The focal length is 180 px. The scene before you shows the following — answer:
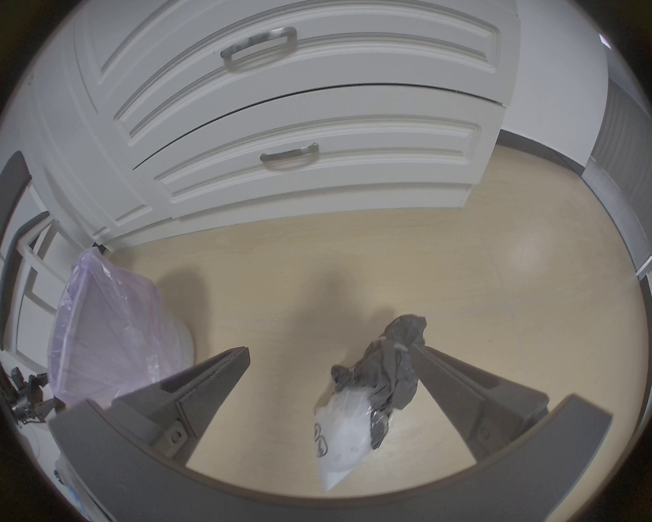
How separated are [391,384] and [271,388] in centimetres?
19.3

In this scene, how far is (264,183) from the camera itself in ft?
1.083

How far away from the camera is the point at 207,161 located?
280mm

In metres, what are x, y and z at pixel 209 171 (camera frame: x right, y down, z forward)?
(-0.241, -0.186, 0.297)

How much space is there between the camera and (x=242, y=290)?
1.114 ft

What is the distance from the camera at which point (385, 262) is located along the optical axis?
1.044ft

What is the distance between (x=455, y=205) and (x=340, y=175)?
0.291 meters

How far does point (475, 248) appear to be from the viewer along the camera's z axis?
30.1cm

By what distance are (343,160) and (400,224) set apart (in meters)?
0.182

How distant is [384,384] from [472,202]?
49.6 centimetres

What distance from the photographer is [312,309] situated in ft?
0.982

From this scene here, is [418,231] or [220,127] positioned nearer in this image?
[220,127]

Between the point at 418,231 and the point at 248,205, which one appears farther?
the point at 248,205

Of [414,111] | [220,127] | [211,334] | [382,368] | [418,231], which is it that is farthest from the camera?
[418,231]

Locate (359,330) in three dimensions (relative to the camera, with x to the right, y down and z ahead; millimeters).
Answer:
(52, 108, 265)

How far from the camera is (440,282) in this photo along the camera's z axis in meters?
0.278

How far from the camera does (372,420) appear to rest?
141 mm

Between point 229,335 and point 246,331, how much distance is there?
0.124 ft

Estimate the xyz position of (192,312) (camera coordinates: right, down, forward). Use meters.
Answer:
(-0.298, 0.114, 0.324)

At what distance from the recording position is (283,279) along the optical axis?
34.0 centimetres

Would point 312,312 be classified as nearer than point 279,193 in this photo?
Yes

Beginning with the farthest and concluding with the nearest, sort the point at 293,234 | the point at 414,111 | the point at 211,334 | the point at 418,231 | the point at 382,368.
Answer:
the point at 293,234 > the point at 418,231 > the point at 211,334 > the point at 414,111 > the point at 382,368

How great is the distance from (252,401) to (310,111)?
0.457 m
